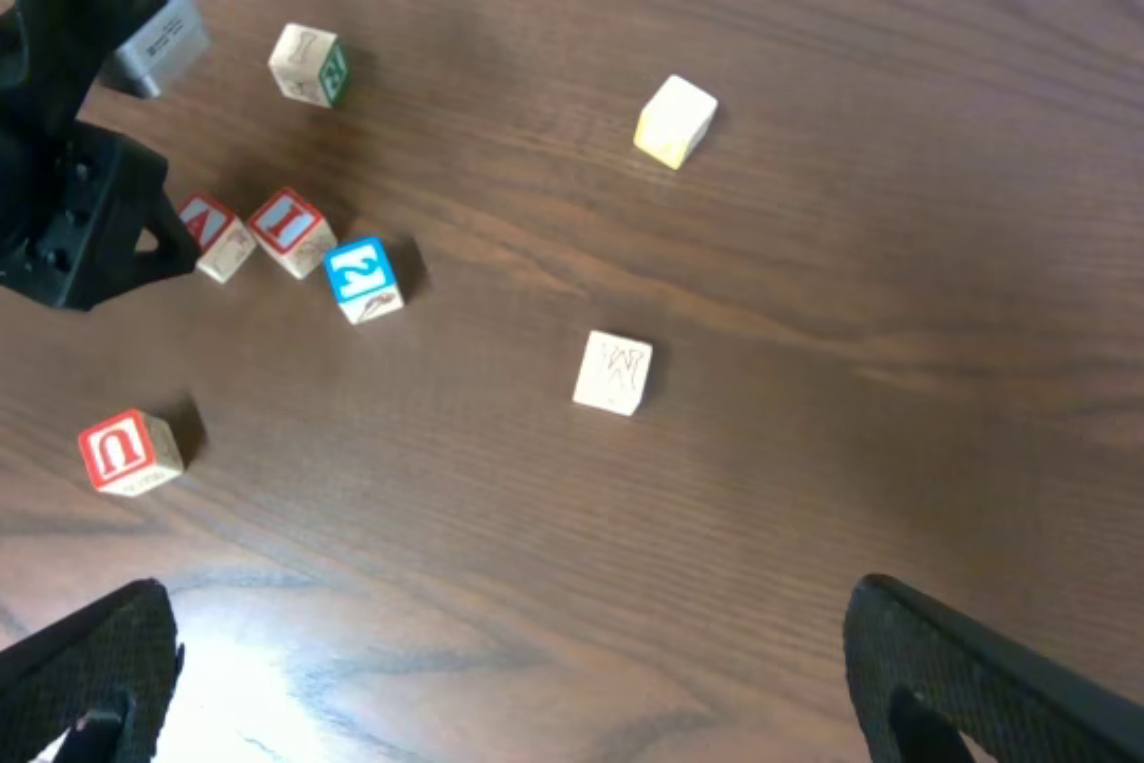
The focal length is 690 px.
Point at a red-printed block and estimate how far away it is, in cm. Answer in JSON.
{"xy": [128, 446], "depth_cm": 32.1}
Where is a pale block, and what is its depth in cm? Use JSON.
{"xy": [613, 380], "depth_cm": 32.4}
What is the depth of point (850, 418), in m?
0.345
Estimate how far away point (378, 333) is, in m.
0.365
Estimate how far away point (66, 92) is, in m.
0.233
